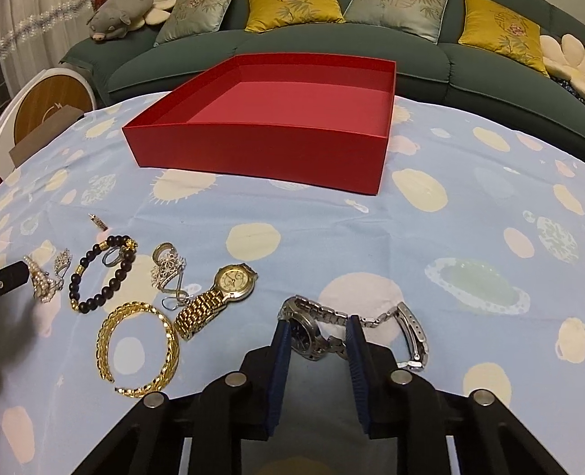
### Quick one: the spot at 230,283 nearer the lens than the green sofa @ 496,66? Reply YES or NO. Write "absent" for anything that's not in the picture.
YES

### Is the spot at 341,223 located more distant from the camera compared to the silver watch? Reply YES or NO. Write "absent" for anything that's not in the picture.
YES

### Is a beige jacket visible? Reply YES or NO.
NO

### Length of the straight line joining the spot at 161,263 and the spot at 270,270, in cm?
7.6 cm

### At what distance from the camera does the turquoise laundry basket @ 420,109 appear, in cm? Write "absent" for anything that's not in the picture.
absent

### Is the spot at 100,330 set back farther from the camera than the spot at 122,189? Reply YES or NO.
NO

